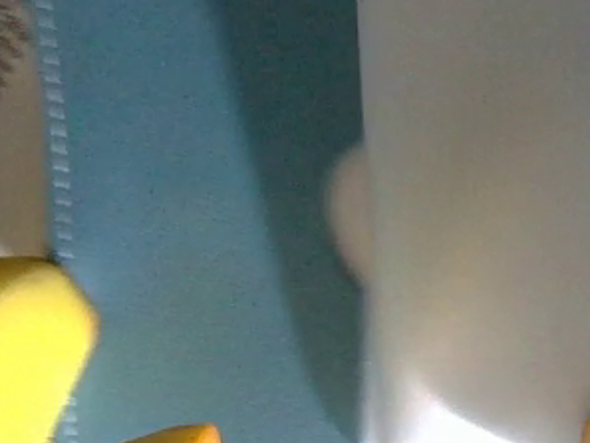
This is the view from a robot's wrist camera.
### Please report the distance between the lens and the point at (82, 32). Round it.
Around 5 inches

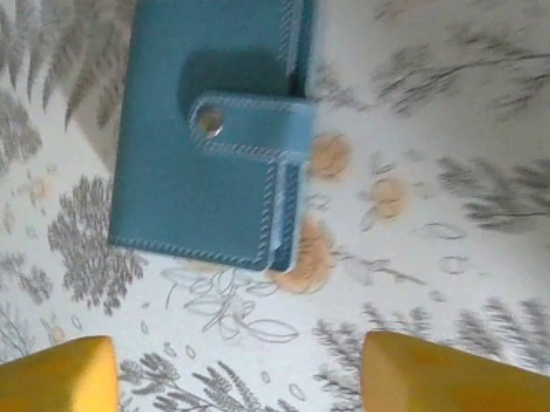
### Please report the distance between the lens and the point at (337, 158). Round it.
Around 8 inches

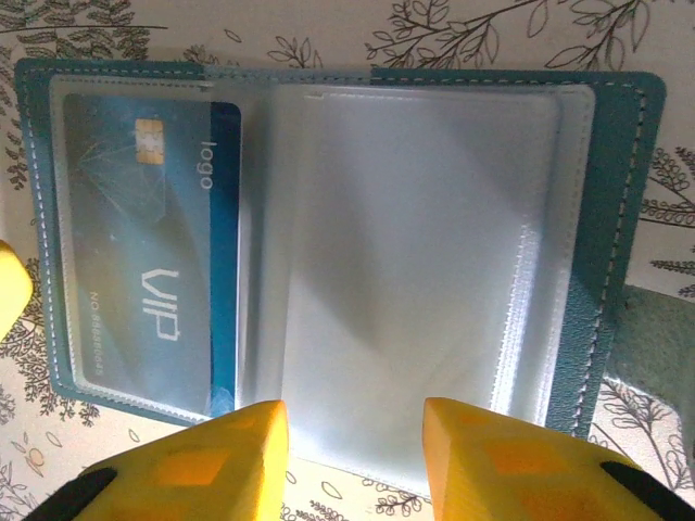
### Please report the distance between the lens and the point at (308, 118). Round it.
Around 4 inches

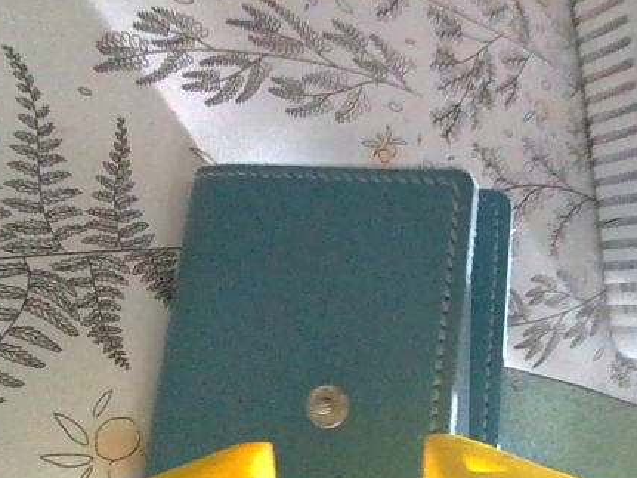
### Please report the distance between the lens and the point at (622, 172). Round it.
Around 10 inches

